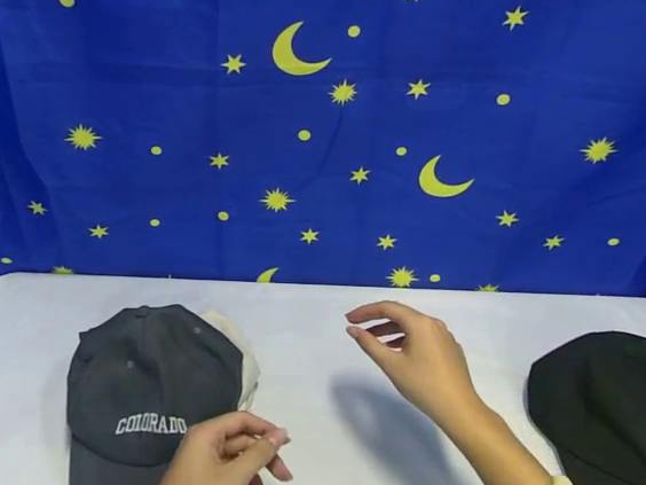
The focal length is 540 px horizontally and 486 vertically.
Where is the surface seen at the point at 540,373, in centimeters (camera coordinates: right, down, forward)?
(24.5, 16.3, 68.0)

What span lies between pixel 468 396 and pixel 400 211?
31.4cm

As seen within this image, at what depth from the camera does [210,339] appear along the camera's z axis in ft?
1.916

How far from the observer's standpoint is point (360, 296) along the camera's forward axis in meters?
0.841

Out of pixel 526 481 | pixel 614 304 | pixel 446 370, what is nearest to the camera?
pixel 526 481

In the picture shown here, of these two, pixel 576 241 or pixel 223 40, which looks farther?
pixel 576 241

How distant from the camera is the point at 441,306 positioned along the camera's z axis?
2.655 feet

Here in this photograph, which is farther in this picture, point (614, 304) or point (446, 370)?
point (614, 304)

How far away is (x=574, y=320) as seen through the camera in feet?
2.634

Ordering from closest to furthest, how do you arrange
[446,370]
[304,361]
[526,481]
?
[526,481] → [446,370] → [304,361]

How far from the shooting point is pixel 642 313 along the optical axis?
82.5 centimetres

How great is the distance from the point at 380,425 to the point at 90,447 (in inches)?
12.33

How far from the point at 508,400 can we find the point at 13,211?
67.7 cm

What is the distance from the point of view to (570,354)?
0.666 meters

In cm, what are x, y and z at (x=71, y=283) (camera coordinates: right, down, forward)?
(-37.4, 6.8, 78.0)

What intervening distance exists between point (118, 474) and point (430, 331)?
0.332 m

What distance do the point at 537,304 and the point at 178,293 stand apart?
1.677 ft

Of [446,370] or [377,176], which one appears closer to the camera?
[446,370]

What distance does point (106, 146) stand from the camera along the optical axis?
2.100 feet

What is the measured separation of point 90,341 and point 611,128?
66.2cm

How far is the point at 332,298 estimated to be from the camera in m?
0.831

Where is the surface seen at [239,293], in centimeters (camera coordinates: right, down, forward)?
(-12.4, 8.3, 80.1)

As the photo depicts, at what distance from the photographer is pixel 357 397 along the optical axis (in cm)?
68.9
